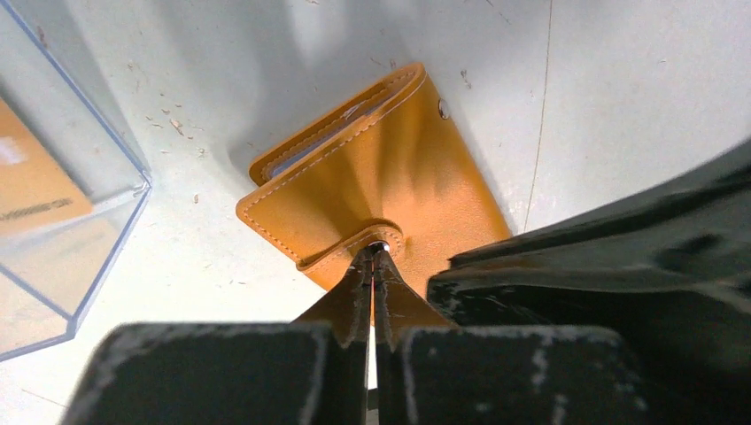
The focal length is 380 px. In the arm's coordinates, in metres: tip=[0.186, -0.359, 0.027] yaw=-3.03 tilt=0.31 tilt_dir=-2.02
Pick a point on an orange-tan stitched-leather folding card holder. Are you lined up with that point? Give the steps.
Orange-tan stitched-leather folding card holder: at (371, 179)
Going straight down, the gripper lands at: (366, 231)
Offset right in the picture ≈ 0.001 m
Offset up in the picture ≈ 0.034 m
Picture right, in the arm's axes = (cos(yaw), sin(yaw)) = (cos(-3.03), sin(-3.03)) = (-0.994, -0.111)
Picture up, in the arm's axes = (-sin(yaw), cos(yaw)) = (0.111, -0.994)
Move = offset right × picture right + offset up × picture up = 0.001 × (-0.994, -0.111) + 0.034 × (0.111, -0.994) = (0.003, -0.034) m
Target = tip + move = (0.186, -0.359) + (0.003, -0.034) = (0.189, -0.393) m
Distance to move = √(0.003² + (-0.034)²) = 0.034 m
Lined up (within 0.02 m)? 0.034 ≥ 0.02, so no
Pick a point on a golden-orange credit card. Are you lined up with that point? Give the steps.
Golden-orange credit card: at (42, 199)
Going straight down, the gripper lands at: (366, 231)
Offset right in the picture ≈ -0.112 m
Offset up in the picture ≈ 0.032 m
Picture right, in the arm's axes = (cos(yaw), sin(yaw)) = (cos(-3.03), sin(-3.03)) = (-0.994, -0.111)
Picture up, in the arm's axes = (-sin(yaw), cos(yaw)) = (0.111, -0.994)
Move = offset right × picture right + offset up × picture up = -0.112 × (-0.994, -0.111) + 0.032 × (0.111, -0.994) = (0.115, -0.019) m
Target = tip + move = (0.186, -0.359) + (0.115, -0.019) = (0.301, -0.378) m
Distance to move = √(0.115² + (-0.019)²) = 0.117 m
Lined up (within 0.02 m)? 0.117 ≥ 0.02, so no
